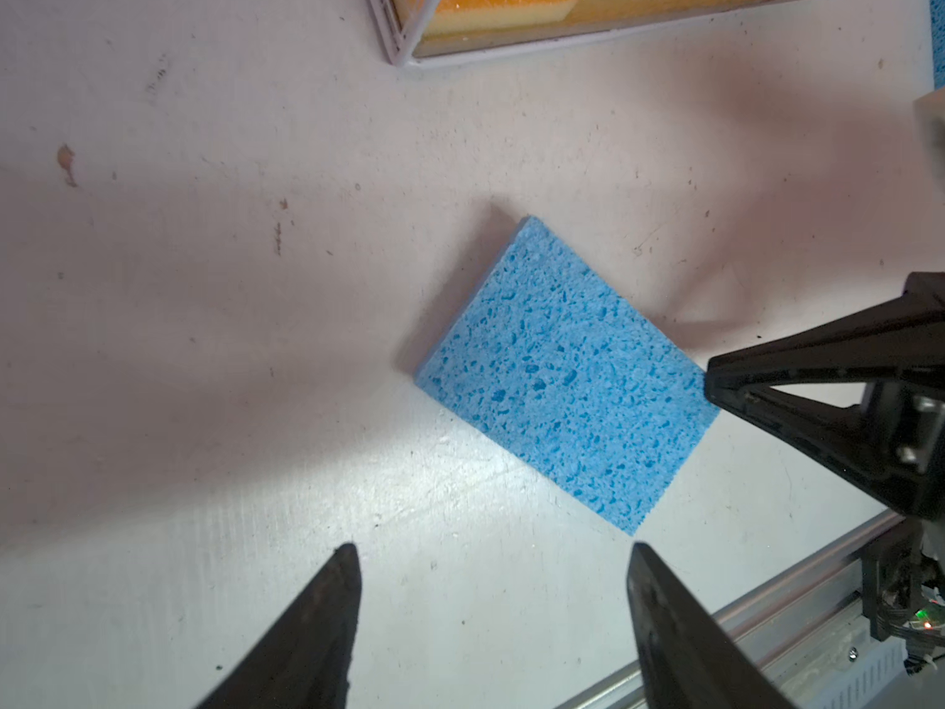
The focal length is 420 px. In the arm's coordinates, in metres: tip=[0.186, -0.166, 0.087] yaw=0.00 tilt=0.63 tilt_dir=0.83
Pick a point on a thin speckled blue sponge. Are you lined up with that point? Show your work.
Thin speckled blue sponge: pixel (565, 373)
Spot straight below the gripper: (399, 465)
Offset right in the image ≈ 0.063 m
Offset up in the image ≈ 0.033 m
Image right, in the arm's axes = (cos(yaw), sin(yaw)) = (cos(0.00), sin(0.00)) = (1.000, 0.000)
Image up, in the arm's axes = (-sin(yaw), cos(yaw)) = (0.000, 1.000)
Move = offset right * image right + offset up * image up = 0.063 * (1.000, 0.000) + 0.033 * (0.000, 1.000) = (0.063, 0.033) m
New position = tip + move = (0.186, -0.166) + (0.063, 0.033) = (0.249, -0.133) m
Length of the move = sqrt(0.063^2 + 0.033^2) = 0.071 m
Lined up (within 0.02 m)? 0.071 >= 0.02, so no
